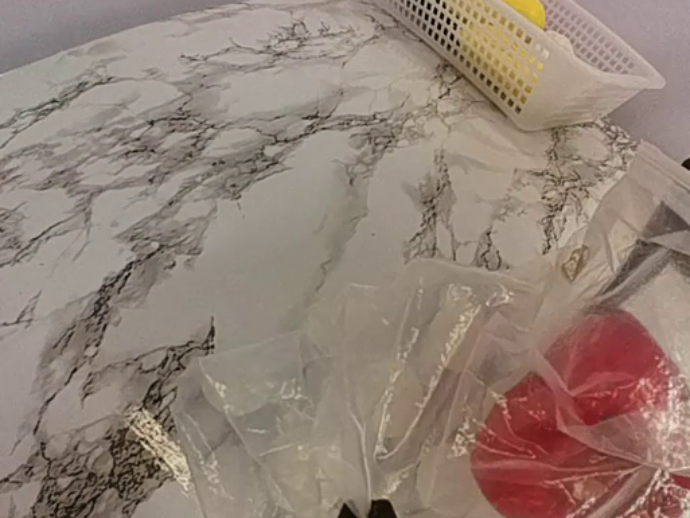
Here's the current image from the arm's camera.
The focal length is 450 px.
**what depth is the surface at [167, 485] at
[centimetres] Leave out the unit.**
16

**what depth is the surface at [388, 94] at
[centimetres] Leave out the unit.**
38

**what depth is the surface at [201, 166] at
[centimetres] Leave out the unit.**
27

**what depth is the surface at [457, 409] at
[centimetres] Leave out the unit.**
20

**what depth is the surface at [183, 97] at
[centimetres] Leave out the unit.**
30

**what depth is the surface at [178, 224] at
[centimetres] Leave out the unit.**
24

